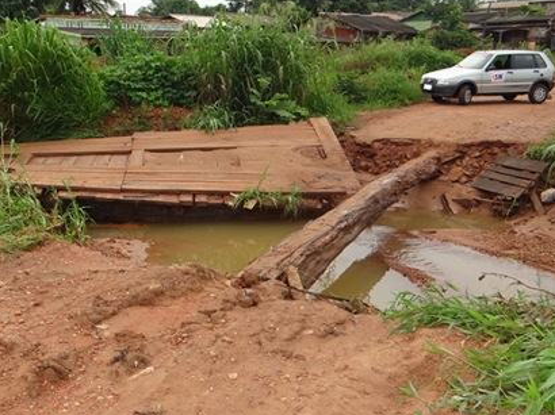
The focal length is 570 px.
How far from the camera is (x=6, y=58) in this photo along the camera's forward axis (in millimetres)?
7771

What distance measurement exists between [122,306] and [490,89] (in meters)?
12.3

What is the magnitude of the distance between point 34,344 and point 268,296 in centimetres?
151

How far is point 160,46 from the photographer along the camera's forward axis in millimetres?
10612

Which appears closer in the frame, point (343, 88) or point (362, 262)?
point (362, 262)

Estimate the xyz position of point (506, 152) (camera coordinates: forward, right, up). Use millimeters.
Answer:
(9167, 3617, 871)

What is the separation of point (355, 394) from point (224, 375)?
642mm

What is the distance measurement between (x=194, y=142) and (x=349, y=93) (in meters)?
6.47

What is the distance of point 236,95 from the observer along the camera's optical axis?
31.2 ft

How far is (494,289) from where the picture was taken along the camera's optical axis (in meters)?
5.67

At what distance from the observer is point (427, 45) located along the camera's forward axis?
21.2 m

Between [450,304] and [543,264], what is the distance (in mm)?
3600

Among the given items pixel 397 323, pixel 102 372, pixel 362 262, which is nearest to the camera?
pixel 102 372

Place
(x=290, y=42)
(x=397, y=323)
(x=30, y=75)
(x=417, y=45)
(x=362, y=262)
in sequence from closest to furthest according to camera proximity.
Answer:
(x=397, y=323) < (x=362, y=262) < (x=30, y=75) < (x=290, y=42) < (x=417, y=45)

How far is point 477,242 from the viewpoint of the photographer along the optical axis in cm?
691

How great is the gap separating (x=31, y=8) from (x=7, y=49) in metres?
27.8

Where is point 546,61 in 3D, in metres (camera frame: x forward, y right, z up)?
(14.17, 6.49, 3.53)

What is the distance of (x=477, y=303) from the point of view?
3251 millimetres

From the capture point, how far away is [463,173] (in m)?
9.26

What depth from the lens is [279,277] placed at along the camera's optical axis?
428 cm

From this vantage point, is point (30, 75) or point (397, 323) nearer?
point (397, 323)

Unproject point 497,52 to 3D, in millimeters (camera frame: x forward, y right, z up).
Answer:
(13938, 5245, 3711)

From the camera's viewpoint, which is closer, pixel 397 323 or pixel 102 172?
pixel 397 323
